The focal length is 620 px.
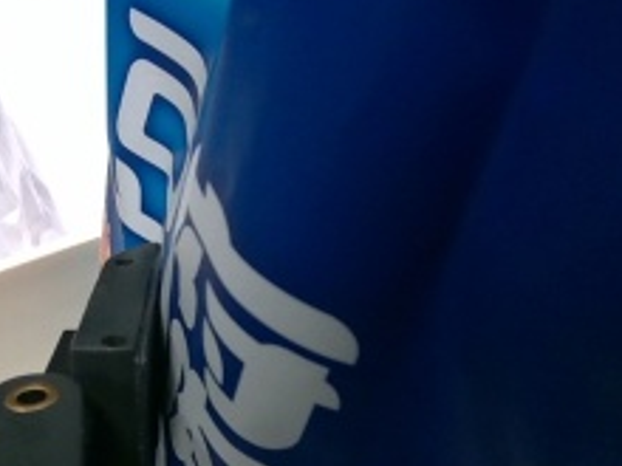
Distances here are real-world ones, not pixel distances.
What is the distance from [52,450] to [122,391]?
0.049 ft

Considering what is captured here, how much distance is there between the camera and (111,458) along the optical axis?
7.4 cm

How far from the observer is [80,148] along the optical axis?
38.0 cm

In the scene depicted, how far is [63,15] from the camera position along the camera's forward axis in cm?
51.8

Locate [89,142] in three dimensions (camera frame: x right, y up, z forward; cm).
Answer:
(-14.5, 6.0, 38.7)

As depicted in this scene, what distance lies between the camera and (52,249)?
197 millimetres

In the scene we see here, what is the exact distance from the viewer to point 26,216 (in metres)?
0.23

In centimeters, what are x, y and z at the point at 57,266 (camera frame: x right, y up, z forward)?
(-8.7, -1.2, 20.0)

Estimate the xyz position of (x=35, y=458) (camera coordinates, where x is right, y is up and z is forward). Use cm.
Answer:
(-2.7, -2.2, 5.6)

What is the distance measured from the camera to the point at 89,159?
374 millimetres

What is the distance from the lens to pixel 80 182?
0.35 meters

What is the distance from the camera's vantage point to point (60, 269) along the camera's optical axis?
20.2 cm

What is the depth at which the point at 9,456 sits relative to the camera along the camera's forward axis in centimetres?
5.6
